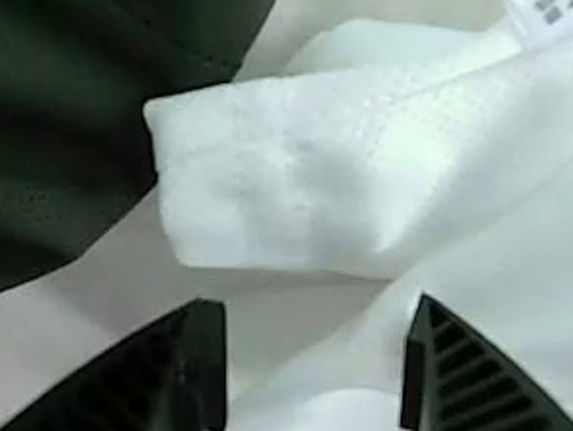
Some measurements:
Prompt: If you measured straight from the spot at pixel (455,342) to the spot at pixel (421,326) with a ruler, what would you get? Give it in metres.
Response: 0.005 m

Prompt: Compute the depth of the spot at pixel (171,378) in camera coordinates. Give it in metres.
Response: 0.113 m

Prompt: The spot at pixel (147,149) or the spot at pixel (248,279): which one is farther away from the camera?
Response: the spot at pixel (248,279)

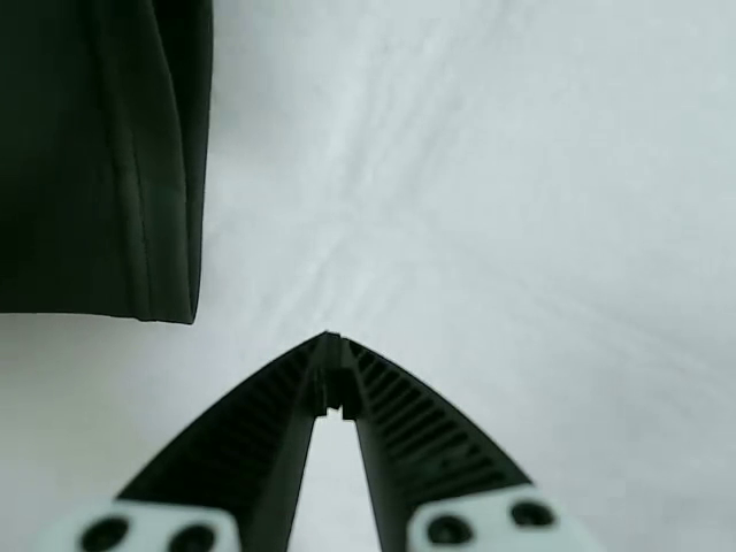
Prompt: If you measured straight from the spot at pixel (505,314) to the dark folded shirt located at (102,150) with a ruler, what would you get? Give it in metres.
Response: 0.140 m

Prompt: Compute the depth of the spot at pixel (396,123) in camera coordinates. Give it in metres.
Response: 0.156 m

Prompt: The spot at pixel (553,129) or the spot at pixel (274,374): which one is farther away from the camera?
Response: the spot at pixel (553,129)

